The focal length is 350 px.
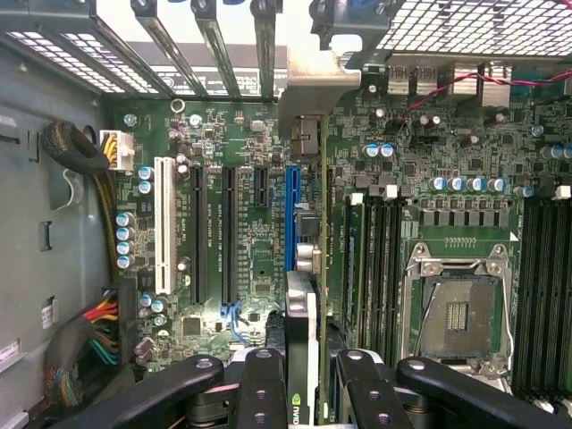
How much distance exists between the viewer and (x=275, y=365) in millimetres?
101

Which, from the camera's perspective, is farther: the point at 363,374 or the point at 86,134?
the point at 86,134

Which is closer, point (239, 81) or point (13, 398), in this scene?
point (13, 398)

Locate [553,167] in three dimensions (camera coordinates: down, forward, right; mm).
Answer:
(-35, 239, 184)

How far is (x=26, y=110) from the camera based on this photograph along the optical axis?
0.509 ft

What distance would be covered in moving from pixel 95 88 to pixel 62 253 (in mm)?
95

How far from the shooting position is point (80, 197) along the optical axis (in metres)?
0.188

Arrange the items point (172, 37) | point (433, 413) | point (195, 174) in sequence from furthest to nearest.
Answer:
point (195, 174) → point (172, 37) → point (433, 413)

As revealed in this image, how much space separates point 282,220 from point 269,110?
0.238 ft

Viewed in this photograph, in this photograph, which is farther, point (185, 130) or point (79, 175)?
point (185, 130)

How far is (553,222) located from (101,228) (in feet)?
0.989

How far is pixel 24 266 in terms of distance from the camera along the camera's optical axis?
15.7cm

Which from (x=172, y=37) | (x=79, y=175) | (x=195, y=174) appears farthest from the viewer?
(x=195, y=174)

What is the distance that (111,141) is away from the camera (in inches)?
7.89

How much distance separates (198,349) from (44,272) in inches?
4.31

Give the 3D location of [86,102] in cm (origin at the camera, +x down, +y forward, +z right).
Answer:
(-6.8, 20.3, -11.6)

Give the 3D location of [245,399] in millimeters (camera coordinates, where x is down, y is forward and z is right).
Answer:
(42, 81, -9)

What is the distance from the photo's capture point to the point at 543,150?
0.237m

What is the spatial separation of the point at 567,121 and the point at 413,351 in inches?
7.45

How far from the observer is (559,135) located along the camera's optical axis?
23.8 cm

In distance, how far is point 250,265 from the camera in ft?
0.772

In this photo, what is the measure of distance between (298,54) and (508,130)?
0.193 metres

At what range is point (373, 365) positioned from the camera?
3.94 inches
